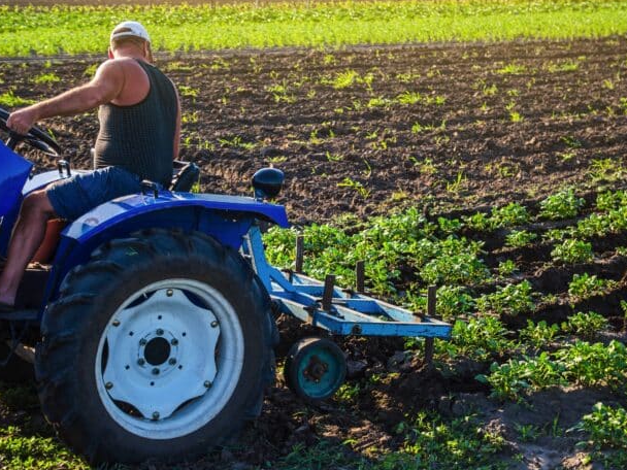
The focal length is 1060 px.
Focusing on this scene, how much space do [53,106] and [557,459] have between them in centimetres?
263

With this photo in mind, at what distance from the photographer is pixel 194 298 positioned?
456 centimetres

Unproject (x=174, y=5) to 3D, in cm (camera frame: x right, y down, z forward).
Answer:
(-510, -844, 3885)

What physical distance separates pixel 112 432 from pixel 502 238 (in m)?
4.23

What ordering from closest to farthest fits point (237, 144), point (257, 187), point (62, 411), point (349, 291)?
point (62, 411)
point (257, 187)
point (349, 291)
point (237, 144)

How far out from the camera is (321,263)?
6.84 meters

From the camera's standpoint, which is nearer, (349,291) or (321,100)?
(349,291)

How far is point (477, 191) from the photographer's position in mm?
9281

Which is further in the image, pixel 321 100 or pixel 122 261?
pixel 321 100

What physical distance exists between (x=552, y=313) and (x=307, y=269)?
152cm

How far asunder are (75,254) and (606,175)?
6.62m

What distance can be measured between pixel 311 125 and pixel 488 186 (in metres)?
3.32

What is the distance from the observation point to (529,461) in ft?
14.9

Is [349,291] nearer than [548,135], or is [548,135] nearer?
[349,291]

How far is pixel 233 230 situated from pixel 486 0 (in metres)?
39.1

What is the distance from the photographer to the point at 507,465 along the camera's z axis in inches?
178

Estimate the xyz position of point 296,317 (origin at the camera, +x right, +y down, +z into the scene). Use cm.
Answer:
(-9, 45, 574)

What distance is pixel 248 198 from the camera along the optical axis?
194 inches

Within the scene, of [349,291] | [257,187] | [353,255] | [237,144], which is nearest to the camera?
[257,187]

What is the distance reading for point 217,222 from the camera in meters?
4.75

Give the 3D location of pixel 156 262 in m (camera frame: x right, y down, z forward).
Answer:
(-0.64, 0.11, 4.27)

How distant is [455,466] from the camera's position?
447 cm

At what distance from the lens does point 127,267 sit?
4.22 m
